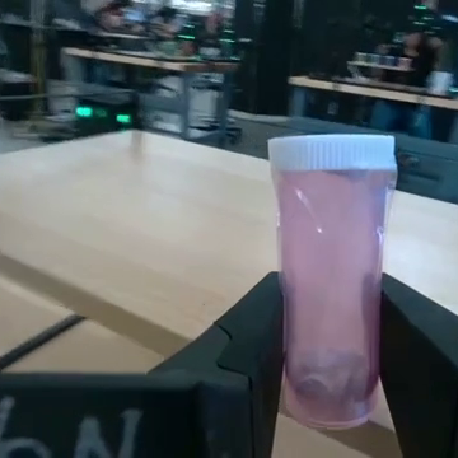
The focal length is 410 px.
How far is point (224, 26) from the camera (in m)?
3.867
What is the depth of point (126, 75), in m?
3.765
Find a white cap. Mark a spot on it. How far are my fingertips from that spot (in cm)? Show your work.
Where the fingertips would meet: at (326, 295), depth ≈ 10.9 cm
White cap: at (333, 154), depth ≈ 7.6 cm
Forward = object depth - fingertip depth = 7.6 - 10.9 = -3.3 cm
Right of the fingertips ≈ -0.2 cm
Down from the fingertips ≈ -3.2 cm
Total distance = √(forward² + right² + down²) = √((-3.3)² + (-0.2)² + (-3.2)²) = 4.6 cm
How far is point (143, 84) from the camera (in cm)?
372.0
